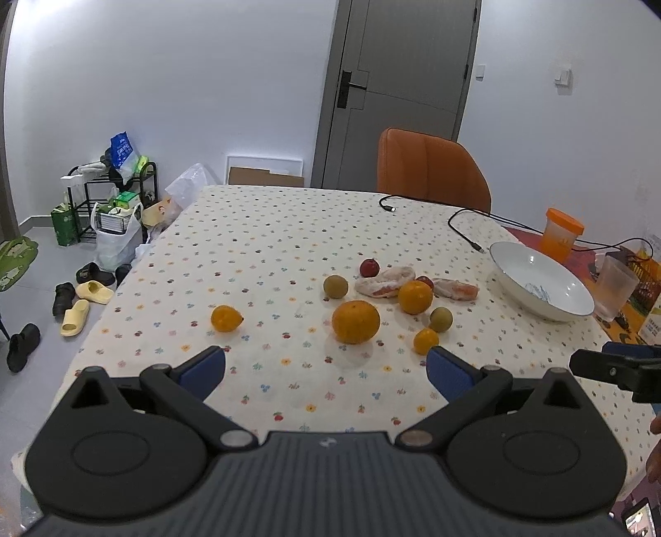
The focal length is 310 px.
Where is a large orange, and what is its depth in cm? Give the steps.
Position in the image: (355, 321)
Opposite edges: (331, 322), (380, 322)
Span in pixels = 380 − 331 = 49 px
True span ≈ 4.5 cm
Distance = focal length × true span / span in pixels = 310 × 4.5 / 49 = 28.5 cm
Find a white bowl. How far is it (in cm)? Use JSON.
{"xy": [549, 308], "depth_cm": 32.4}
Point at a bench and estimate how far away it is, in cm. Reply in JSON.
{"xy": [264, 231], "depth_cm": 45.0}
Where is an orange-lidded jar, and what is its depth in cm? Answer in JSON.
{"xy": [560, 233], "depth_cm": 52.1}
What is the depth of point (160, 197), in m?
1.72
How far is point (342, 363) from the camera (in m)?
0.26
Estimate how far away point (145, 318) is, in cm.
26.2
